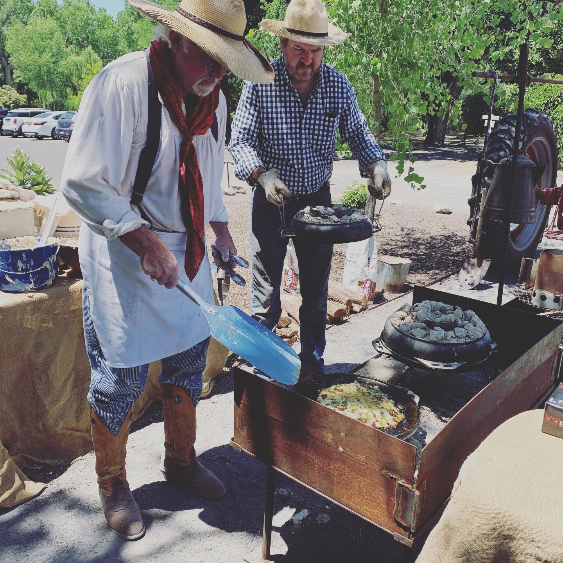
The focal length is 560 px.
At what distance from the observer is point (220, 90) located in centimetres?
238

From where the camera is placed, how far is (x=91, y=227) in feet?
6.66

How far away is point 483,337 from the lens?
8.94 feet

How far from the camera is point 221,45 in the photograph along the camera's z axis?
1999mm

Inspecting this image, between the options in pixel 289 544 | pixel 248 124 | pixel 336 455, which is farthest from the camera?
pixel 248 124

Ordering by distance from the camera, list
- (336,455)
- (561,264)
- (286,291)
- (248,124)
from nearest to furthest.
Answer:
1. (336,455)
2. (248,124)
3. (561,264)
4. (286,291)

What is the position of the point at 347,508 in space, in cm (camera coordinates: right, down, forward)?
(24, 82, 200)

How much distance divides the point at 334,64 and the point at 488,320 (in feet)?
10.5

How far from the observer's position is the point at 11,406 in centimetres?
275

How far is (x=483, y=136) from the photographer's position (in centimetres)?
2586

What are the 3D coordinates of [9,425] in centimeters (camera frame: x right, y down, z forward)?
(-135, 72, 276)

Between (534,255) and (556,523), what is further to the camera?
(534,255)

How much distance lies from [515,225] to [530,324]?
3.52m

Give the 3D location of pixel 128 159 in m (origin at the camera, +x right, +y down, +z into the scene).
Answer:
(-0.57, -0.45, 2.07)

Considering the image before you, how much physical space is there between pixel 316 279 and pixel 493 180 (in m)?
1.50

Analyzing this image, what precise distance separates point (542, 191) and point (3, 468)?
4.58 m

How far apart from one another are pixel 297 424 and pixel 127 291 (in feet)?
2.80

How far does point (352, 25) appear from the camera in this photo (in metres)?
5.05

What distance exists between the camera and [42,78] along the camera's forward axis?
40312 millimetres

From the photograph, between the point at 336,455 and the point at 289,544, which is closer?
the point at 336,455

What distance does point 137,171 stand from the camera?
212 centimetres

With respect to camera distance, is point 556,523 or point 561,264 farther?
point 561,264

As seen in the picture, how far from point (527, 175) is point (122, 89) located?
9.46ft
